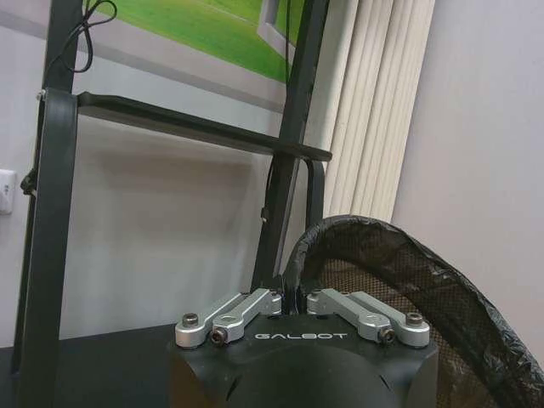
Depth difference? the spot at pixel [492, 31] vs. the spot at pixel [51, 84]. Reply in plain English. Compared with the spot at pixel [51, 84], the spot at pixel [492, 31] is farther from the lens by 411 mm.
Camera distance of the spot at pixel [155, 145]? Reply in plain English. Relative to the camera, the spot at pixel [155, 145] sits at a depth of 787 mm.
What is the distance between the spot at pixel [439, 195] and the spot at pixel [492, 31], measured point to point? Reply in plain English. Measured point to point, the spot at pixel [439, 195] and the spot at pixel [492, 31] are 486 mm apart.
Would you say the spot at pixel [405, 135] sits under 500 mm away from the camera? Yes or no? No.
